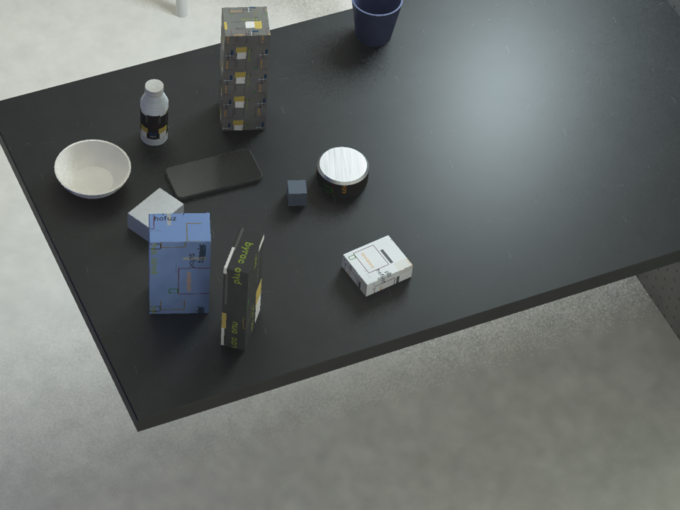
The bowl seen at (92, 168) is at a depth of 374 cm.
From the viewpoint of this photo, the box seen at (179, 263) is 347 cm away.
The distance from the camera to pixel (151, 10) is 494 cm.
